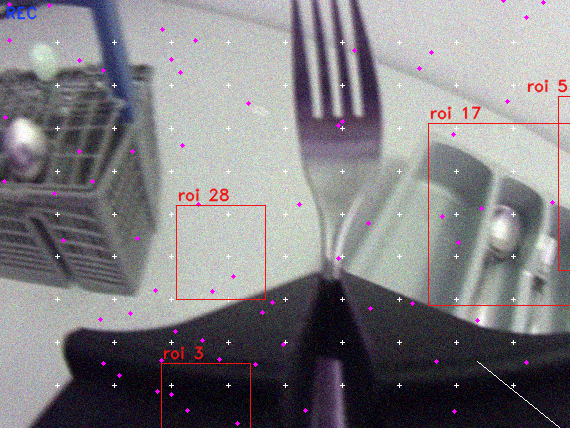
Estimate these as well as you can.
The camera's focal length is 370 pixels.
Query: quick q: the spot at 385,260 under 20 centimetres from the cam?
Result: No
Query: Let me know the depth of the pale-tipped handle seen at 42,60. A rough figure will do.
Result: 24 centimetres from the camera.
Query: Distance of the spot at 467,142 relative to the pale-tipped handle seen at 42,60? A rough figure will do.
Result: Looks like 52 centimetres.
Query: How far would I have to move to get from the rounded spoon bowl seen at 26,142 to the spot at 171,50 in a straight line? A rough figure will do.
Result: Roughly 44 centimetres in a straight line.
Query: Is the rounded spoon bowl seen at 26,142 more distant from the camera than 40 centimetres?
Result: No
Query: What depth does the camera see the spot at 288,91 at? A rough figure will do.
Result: The spot at 288,91 sits about 49 centimetres away.
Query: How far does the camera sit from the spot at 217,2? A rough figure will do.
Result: Estimated at 68 centimetres.
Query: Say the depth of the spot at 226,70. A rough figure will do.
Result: Around 52 centimetres.
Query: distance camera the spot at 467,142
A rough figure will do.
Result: The depth is 46 centimetres.
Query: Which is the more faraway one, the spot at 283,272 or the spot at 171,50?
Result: the spot at 171,50
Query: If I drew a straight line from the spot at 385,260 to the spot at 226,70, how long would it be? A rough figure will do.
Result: About 37 centimetres apart.
